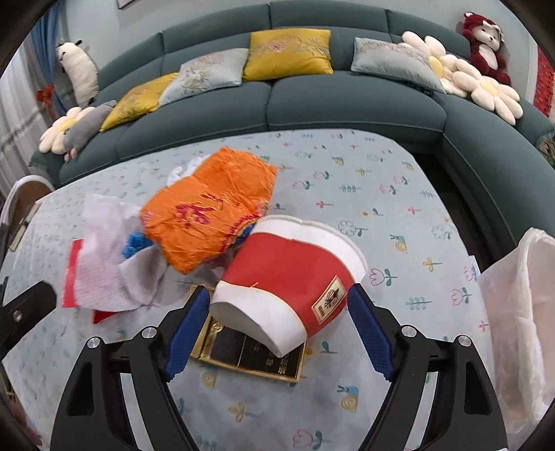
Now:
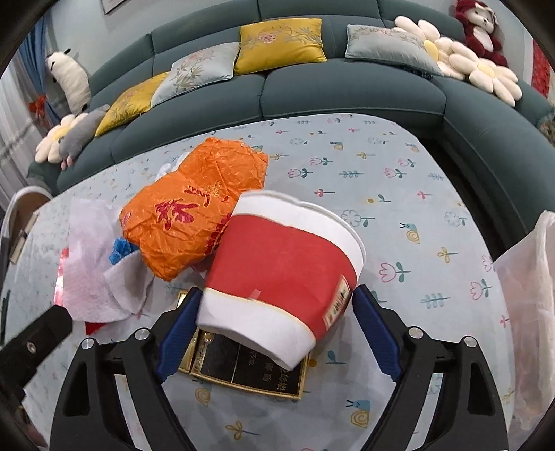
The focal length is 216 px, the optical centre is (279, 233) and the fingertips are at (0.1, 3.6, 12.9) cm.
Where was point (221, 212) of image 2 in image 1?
[234, 216]
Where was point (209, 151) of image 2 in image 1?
[223, 160]
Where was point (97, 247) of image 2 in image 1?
[110, 240]
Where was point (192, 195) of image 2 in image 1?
[208, 199]
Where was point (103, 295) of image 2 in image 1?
[114, 285]
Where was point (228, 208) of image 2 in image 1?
[240, 213]
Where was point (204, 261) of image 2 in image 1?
[218, 259]
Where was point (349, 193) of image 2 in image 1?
[347, 206]
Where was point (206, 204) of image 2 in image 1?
[221, 209]
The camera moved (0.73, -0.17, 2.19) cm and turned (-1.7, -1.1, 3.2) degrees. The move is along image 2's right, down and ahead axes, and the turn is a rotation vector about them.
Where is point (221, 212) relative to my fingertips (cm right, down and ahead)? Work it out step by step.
Same point in image 1: (234, 216)
Lens distortion: too large to triangulate
Estimated depth ≈ 14.4 cm
Right of the camera = (x − centre x) × depth ÷ focal length = (221 − 279) × 14.4 ÷ 216 = -3.9 cm
Down from the camera = (y − centre y) × depth ÷ focal length = (212 − 233) × 14.4 ÷ 216 = -1.4 cm
Offset = (right, down, depth) − fingertips = (-3.9, -1.4, 14.4) − (0.1, 3.6, 12.9) = (-4.0, -5.0, 1.5) cm
Would the fingertips close on that exact spot? no
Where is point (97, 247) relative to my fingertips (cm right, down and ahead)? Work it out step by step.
Same point in image 1: (110, 240)
Lens distortion: too large to triangulate
Estimated depth ≈ 16.0 cm
Right of the camera ≈ -18.4 cm
Down from the camera ≈ 1.4 cm
Offset = (right, down, depth) − fingertips = (-18.4, 1.4, 16.0) − (0.1, 3.6, 12.9) = (-18.5, -2.2, 3.1) cm
Would the fingertips close on that exact spot? no
